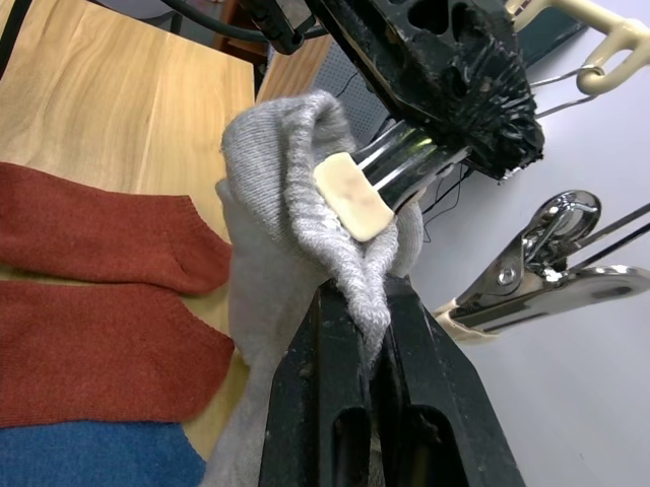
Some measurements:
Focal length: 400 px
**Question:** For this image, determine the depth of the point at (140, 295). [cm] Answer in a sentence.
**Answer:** Seen from the camera, the point at (140, 295) lies at a depth of 27.5 cm.

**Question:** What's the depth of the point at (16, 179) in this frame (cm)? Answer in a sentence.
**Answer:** The depth of the point at (16, 179) is 26.9 cm.

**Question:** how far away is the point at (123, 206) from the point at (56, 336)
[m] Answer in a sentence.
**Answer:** The actual distance between the point at (56, 336) and the point at (123, 206) is close to 0.114 m.

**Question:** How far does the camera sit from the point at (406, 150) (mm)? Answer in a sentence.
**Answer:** Seen from the camera, the point at (406, 150) lies at a depth of 90 mm.

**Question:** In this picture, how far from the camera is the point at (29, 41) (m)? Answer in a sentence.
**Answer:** Along the camera's viewing axis, the point at (29, 41) is 0.381 m out.

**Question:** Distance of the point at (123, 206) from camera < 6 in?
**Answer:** no

